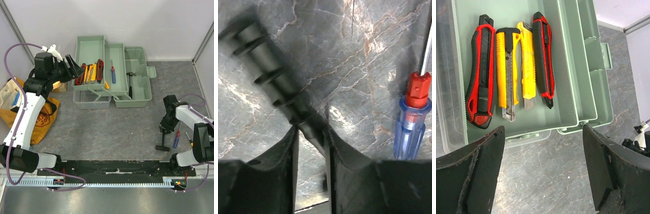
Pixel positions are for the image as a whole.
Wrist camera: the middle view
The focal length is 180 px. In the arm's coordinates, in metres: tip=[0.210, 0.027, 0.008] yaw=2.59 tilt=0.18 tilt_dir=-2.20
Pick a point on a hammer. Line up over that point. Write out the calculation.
Hammer: at (268, 75)
Going straight down, the gripper lands at: (311, 128)
Error right in the picture ≈ -0.027 m
Error up in the picture ≈ 0.055 m
Picture right, in the arm's axes = (cos(yaw), sin(yaw)) = (cos(2.59), sin(2.59)) = (-0.852, 0.524)
Picture up, in the arm's axes = (-sin(yaw), cos(yaw)) = (-0.524, -0.852)
Move = error right · picture right + error up · picture up = -0.027 · (-0.852, 0.524) + 0.055 · (-0.524, -0.852) = (-0.006, -0.061) m
Goal = tip + move = (0.210, 0.027) + (-0.006, -0.061) = (0.204, -0.034) m
Length of the move = √((-0.006)² + (-0.061)²) = 0.061 m
Lined up to begin with (within 0.02 m)? 0.061 ≥ 0.02, so no
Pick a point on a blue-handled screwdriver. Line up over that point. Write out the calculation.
Blue-handled screwdriver: at (412, 122)
Going straight down, the gripper lands at: (311, 128)
Error right in the picture ≈ 0.074 m
Error up in the picture ≈ 0.020 m
Picture right, in the arm's axes = (cos(yaw), sin(yaw)) = (cos(2.59), sin(2.59)) = (-0.852, 0.524)
Picture up, in the arm's axes = (-sin(yaw), cos(yaw)) = (-0.524, -0.852)
Move = error right · picture right + error up · picture up = 0.074 · (-0.852, 0.524) + 0.020 · (-0.524, -0.852) = (-0.074, 0.022) m
Goal = tip + move = (0.210, 0.027) + (-0.074, 0.022) = (0.136, 0.049) m
Length of the move = √((-0.074)² + 0.022²) = 0.077 m
Lined up to begin with (within 0.02 m)? 0.077 ≥ 0.02, so no
